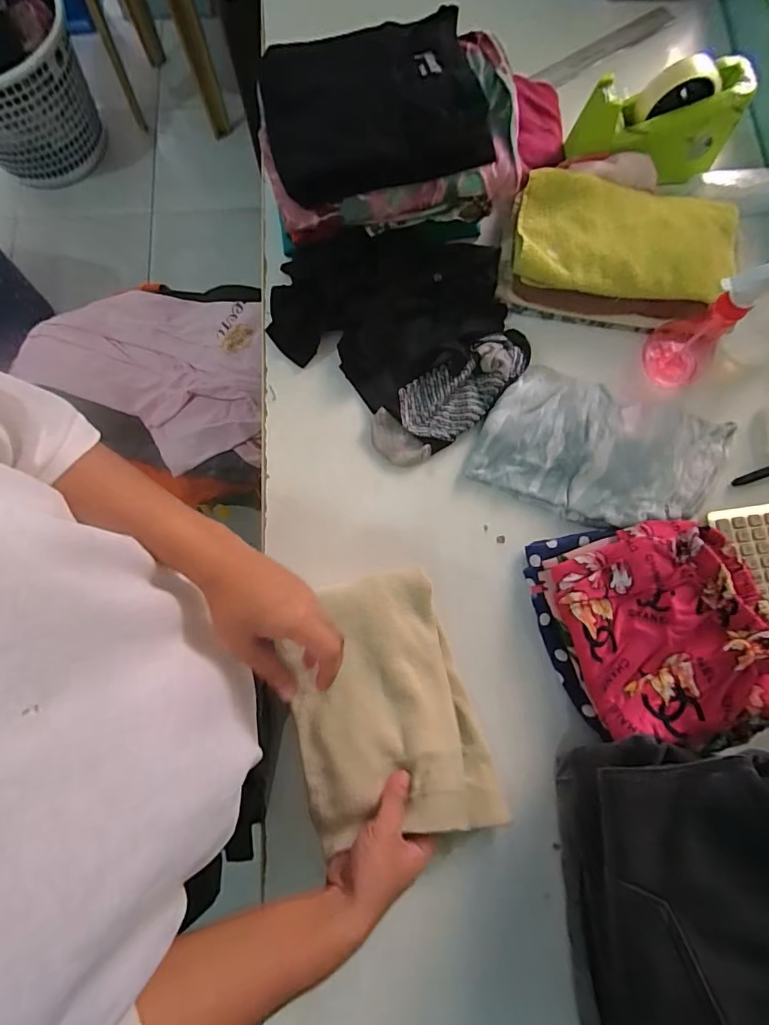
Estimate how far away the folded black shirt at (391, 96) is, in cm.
52.3
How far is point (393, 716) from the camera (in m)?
0.40
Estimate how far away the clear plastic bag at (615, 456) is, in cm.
54.2
